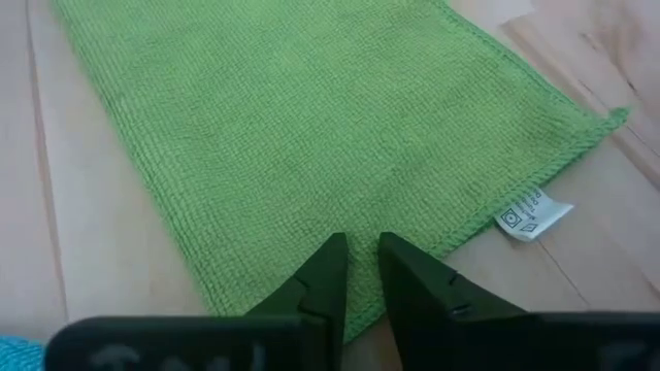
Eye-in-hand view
> What is the depth value of the white care tag? Tell me briefly.
Looks like 10.9 cm.
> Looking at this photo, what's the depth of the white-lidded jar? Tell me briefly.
This photo doesn't show any white-lidded jar.
> So how far away from us is the surface at <191, 237> in this picture? Tell me briefly.
I'd say 11.3 cm.
> From the surface at <398, 160>, how far is the surface at <315, 85>? Tell me briefly.
4.7 cm or so.
